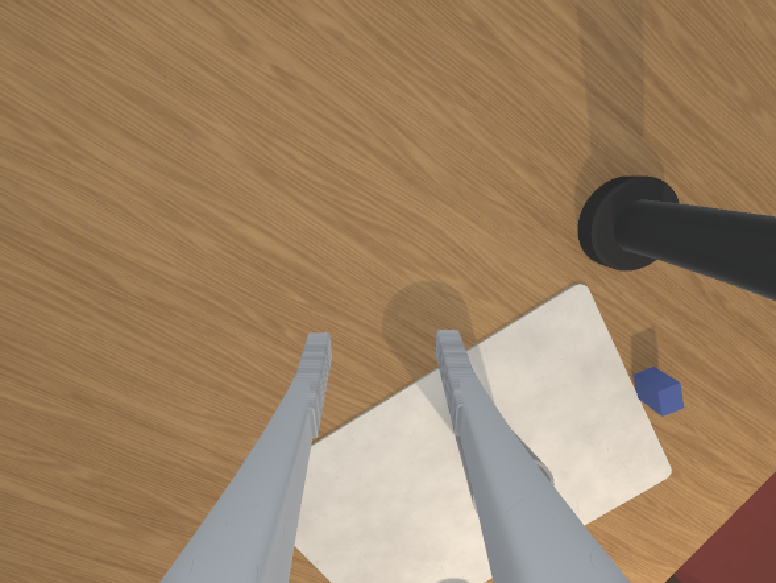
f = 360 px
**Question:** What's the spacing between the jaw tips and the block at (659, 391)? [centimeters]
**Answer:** 37.4cm

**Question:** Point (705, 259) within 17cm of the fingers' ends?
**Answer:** no

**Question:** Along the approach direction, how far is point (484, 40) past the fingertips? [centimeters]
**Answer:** 22.0cm

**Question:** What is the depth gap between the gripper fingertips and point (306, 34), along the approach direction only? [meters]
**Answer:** 0.204m

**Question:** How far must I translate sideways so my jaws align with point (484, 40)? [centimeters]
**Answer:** right: 8.7cm

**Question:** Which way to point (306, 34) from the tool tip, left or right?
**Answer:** left

